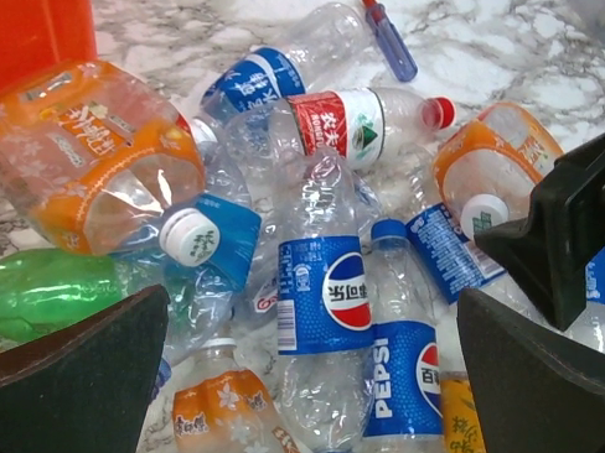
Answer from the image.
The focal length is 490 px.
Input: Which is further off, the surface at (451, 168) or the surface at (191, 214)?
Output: The surface at (451, 168)
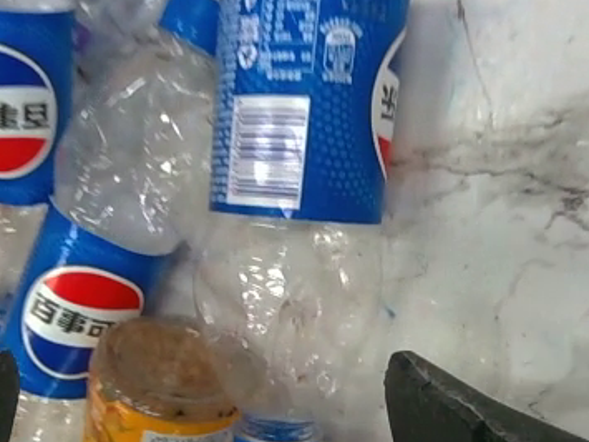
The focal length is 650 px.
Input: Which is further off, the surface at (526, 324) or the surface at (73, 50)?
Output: The surface at (73, 50)
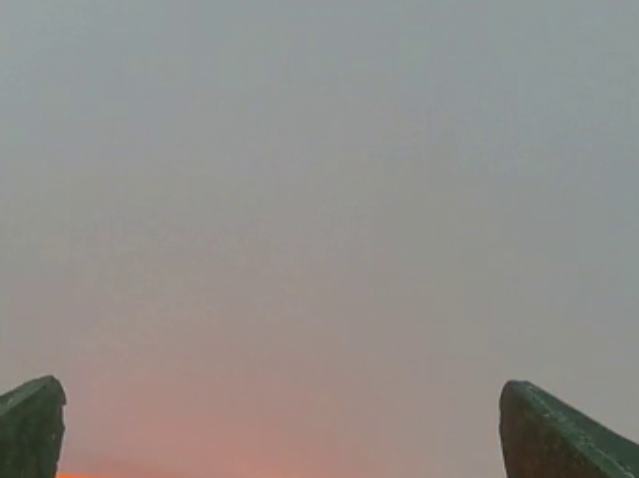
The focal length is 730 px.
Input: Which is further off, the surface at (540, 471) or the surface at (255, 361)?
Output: The surface at (255, 361)
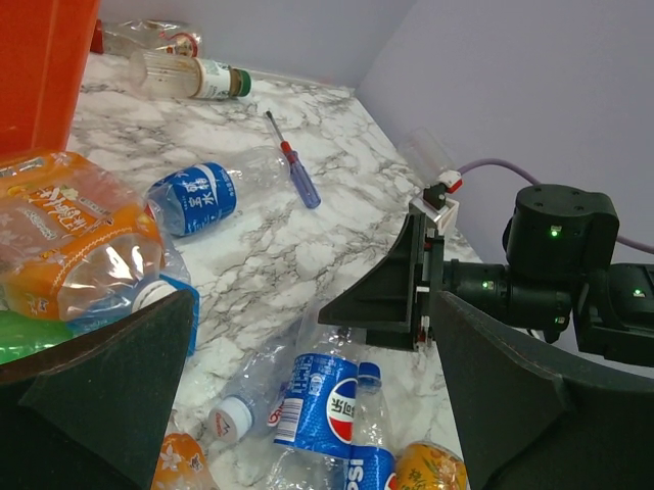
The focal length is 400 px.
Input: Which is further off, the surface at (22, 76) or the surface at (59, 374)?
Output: The surface at (22, 76)
